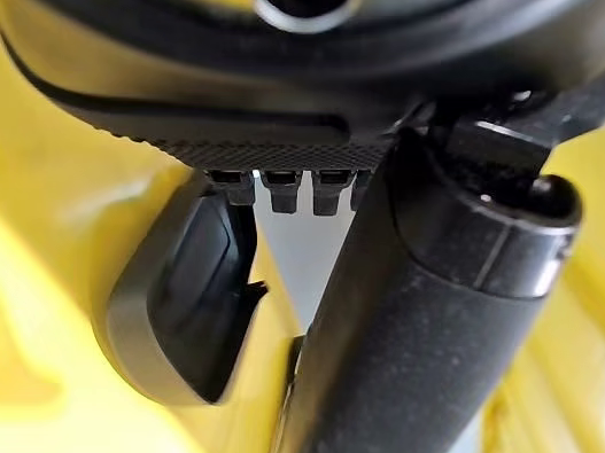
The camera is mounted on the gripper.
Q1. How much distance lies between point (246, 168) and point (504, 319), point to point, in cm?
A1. Around 8.1 centimetres

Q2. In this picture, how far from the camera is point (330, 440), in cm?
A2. Around 9.6 centimetres

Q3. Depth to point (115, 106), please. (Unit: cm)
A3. Around 6.7 centimetres

